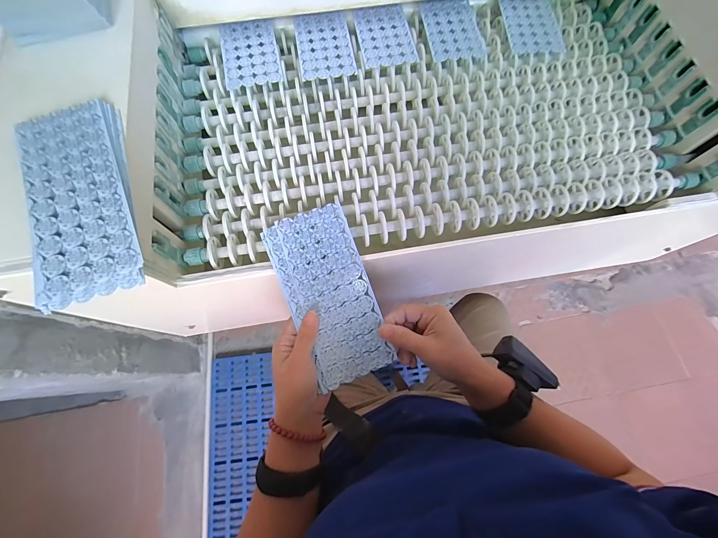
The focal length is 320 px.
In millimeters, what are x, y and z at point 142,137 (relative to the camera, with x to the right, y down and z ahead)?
(-245, -149, 357)

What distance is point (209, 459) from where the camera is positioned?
113.7cm

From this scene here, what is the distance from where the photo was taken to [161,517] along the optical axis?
43.69 inches

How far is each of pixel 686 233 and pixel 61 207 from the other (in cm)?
106.8

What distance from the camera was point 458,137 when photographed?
1.486 feet

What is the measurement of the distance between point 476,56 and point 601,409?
4.480ft

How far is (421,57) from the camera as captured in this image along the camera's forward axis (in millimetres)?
493

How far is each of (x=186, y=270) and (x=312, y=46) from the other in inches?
15.23

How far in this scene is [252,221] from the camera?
0.414 metres

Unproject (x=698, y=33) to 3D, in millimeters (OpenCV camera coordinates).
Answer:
(455, -315, 423)

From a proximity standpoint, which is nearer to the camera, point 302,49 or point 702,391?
point 302,49

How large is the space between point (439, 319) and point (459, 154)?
235mm

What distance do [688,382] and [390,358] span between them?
1559mm

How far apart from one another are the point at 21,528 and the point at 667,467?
227.2 centimetres

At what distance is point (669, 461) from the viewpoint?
44.88 inches

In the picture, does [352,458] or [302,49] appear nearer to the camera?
[352,458]

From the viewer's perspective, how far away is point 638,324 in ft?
4.338

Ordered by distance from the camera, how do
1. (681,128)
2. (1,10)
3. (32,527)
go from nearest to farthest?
(1,10)
(681,128)
(32,527)

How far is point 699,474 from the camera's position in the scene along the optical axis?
43.86 inches

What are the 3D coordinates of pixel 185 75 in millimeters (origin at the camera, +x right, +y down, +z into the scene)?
(-271, -302, 494)

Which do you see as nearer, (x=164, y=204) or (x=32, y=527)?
(x=164, y=204)

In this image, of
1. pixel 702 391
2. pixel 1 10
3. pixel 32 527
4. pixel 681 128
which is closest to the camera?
pixel 1 10

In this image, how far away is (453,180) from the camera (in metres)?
0.439
